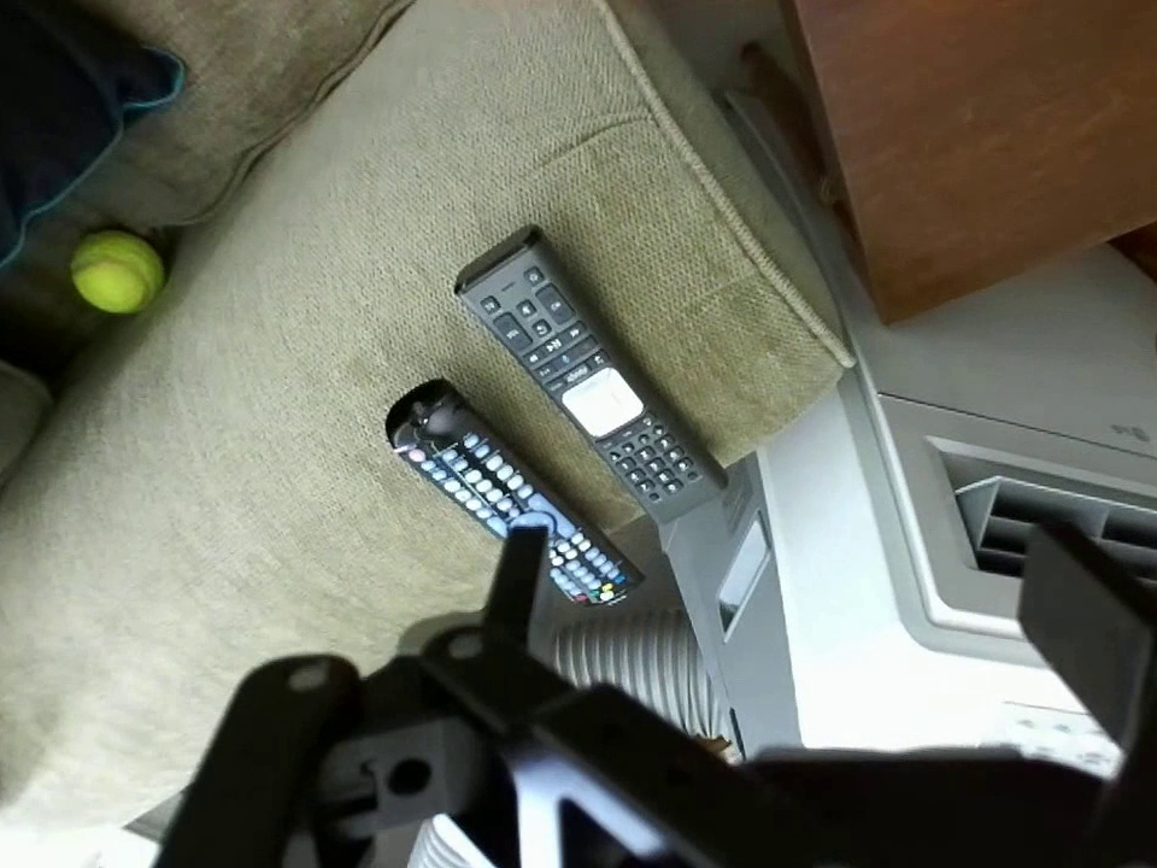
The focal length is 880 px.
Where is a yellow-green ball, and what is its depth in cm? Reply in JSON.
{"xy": [115, 273], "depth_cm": 67.7}
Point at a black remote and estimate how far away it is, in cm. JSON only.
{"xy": [485, 475], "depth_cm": 48.1}
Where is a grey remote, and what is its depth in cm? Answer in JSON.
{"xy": [558, 346], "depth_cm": 44.4}
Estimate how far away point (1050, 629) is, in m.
0.152
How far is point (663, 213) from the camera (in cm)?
45.6
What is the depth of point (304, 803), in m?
0.088
